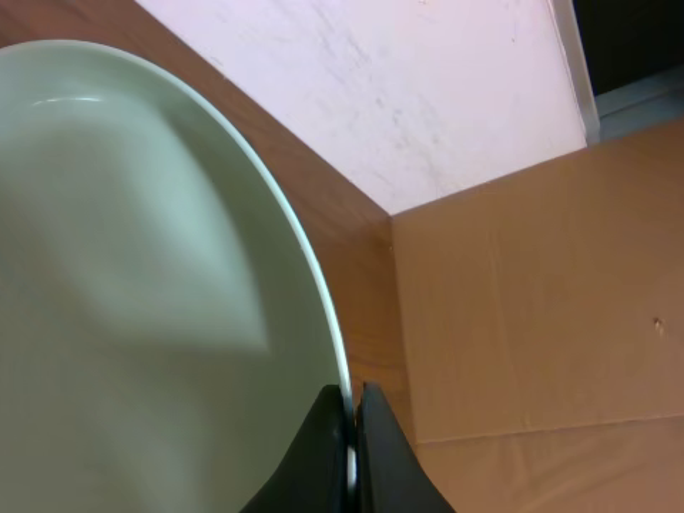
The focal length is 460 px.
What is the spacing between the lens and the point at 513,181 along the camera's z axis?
0.73 meters

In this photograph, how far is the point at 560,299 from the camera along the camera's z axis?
640 mm

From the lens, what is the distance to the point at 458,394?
68.2 cm

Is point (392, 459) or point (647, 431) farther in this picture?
point (647, 431)

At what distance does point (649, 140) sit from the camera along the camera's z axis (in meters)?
0.63

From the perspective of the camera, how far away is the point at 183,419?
0.432 ft

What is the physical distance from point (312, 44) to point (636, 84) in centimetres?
46.4

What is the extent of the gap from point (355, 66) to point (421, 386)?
18.61 inches

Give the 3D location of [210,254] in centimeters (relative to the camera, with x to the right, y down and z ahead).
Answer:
(-3.7, -0.1, 12.8)

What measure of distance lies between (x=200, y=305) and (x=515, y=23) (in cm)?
52.0

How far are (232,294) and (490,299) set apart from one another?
2.051 ft

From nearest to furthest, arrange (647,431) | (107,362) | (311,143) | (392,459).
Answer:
(392,459) → (107,362) → (647,431) → (311,143)

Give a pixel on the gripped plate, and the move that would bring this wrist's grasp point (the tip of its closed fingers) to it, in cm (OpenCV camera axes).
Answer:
(80, 287), offset (-7.9, -2.5, 4.3)

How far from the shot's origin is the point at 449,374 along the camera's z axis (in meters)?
0.70

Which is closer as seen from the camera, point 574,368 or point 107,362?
point 107,362

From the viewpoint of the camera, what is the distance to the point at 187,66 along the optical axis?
1.695 ft

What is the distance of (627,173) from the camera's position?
2.090ft

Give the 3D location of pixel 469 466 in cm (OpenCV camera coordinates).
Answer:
(17.8, 29.4, 64.3)
